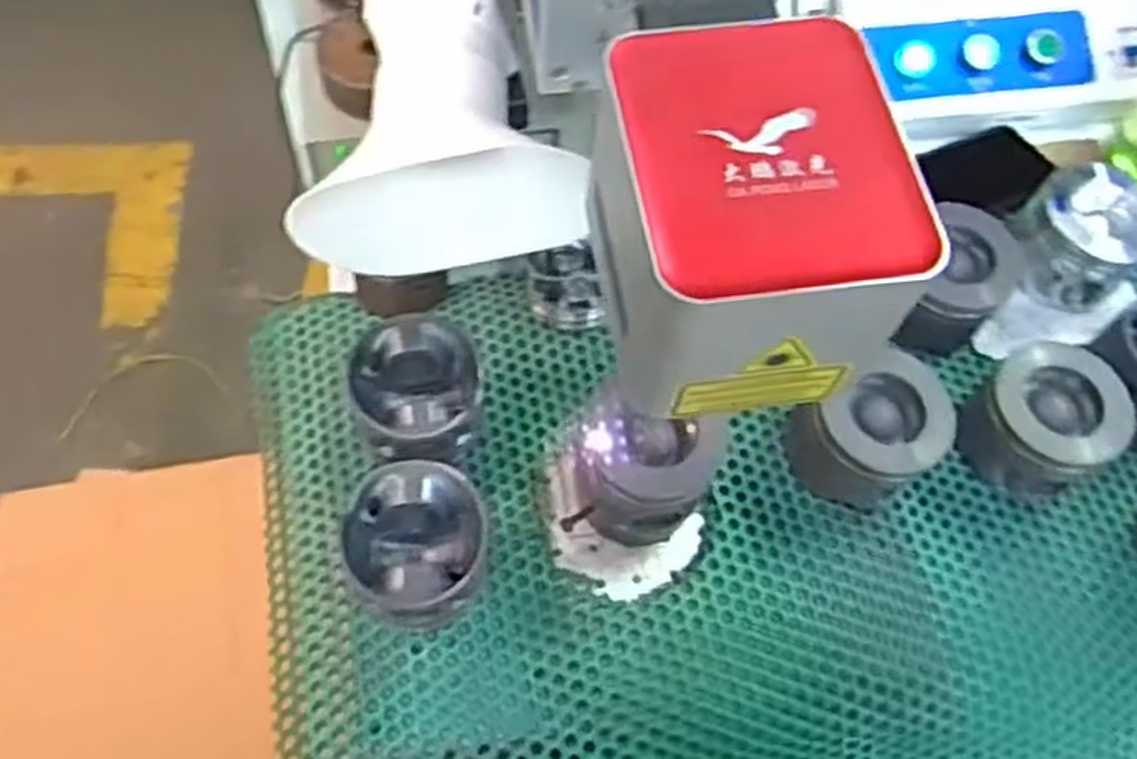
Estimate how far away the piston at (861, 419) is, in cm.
70.2
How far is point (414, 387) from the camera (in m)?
0.665
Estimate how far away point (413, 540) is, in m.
0.616
